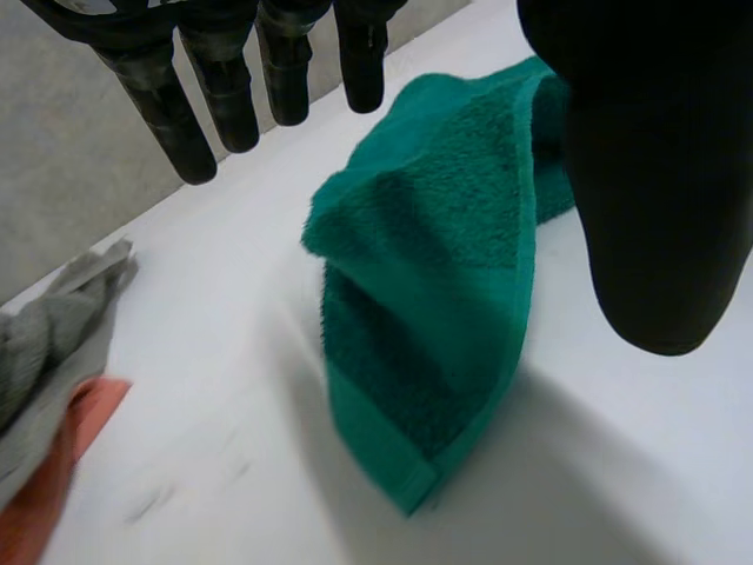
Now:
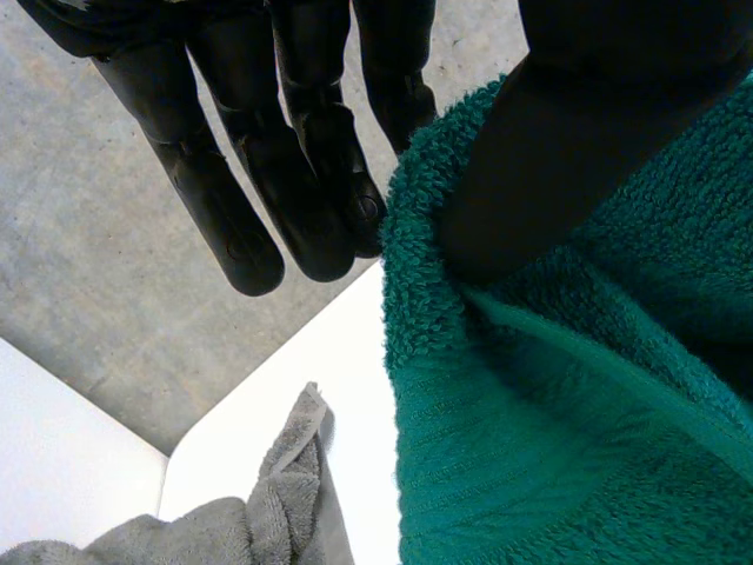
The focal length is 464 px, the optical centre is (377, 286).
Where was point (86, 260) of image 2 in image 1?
out of view
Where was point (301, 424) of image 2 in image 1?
[90, 259]
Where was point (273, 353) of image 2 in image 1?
[114, 231]
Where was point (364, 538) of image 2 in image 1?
[121, 347]
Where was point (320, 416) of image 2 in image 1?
[116, 259]
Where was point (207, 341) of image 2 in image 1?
[40, 208]
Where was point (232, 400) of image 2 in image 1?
hidden
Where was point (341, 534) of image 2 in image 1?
[104, 347]
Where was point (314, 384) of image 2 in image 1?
[127, 241]
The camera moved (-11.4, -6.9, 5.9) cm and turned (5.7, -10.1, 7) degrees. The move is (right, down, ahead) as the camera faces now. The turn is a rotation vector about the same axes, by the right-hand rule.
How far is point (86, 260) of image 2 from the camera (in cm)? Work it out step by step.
Same point in image 1: out of view, so can't triangulate
Estimated depth ≈ 57.9 cm
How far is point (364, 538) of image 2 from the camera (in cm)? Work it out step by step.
Same point in image 1: (121, 347)
Lens distortion: small
With the camera's turn undone = (121, 347) rotated by (-5.7, 10.1, -7) degrees = (226, 413)
Parallax in x = 226 - 364 = -138 px
Pixels from centre = 226 - 377 = -151 px
Depth = (focal length × move right - pixels from centre × move ahead) / parallax = (464 × (-11.4) - (-151) × 5.9) / (-138) = (-5289.6 - (-890.9)) / (-138) = -4398.7 / (-138) = 31.9 cm
